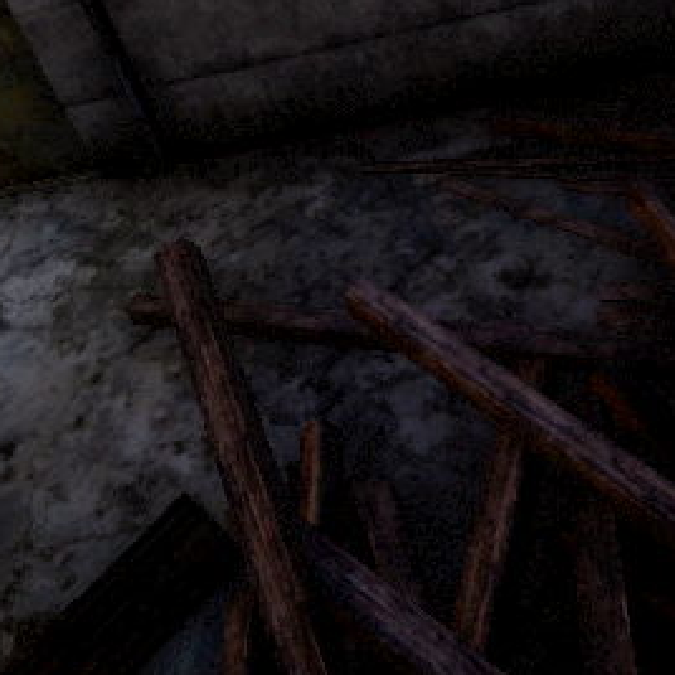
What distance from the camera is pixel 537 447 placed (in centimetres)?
505

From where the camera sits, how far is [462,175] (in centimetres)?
850

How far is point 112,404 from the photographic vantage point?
7672 mm

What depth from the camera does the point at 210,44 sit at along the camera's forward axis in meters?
8.79

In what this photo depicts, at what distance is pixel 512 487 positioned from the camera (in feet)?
16.6

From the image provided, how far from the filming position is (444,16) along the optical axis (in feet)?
27.6

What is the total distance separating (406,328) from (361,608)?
1.84 meters

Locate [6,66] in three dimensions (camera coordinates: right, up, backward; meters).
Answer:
(-4.19, 3.40, -9.38)

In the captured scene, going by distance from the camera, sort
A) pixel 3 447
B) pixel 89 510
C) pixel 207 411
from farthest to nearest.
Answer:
pixel 3 447
pixel 89 510
pixel 207 411

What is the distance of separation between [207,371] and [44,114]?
6.72m

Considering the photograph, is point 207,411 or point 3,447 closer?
point 207,411

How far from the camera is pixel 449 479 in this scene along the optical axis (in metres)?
6.34

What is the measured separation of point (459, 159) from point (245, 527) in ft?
17.6

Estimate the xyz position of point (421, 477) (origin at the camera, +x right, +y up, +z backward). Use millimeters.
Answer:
(594, -972, -6410)

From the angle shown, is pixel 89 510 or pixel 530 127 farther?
pixel 530 127

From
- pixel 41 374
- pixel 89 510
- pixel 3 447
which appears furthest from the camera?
pixel 41 374

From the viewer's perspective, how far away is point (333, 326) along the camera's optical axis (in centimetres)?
731

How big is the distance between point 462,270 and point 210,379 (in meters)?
3.57

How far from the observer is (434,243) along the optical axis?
8010 mm

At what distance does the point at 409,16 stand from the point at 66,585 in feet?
21.0

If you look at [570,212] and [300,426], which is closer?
[300,426]

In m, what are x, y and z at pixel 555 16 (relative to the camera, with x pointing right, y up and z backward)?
(2.32, 3.44, -8.38)

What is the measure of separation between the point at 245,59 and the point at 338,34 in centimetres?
114
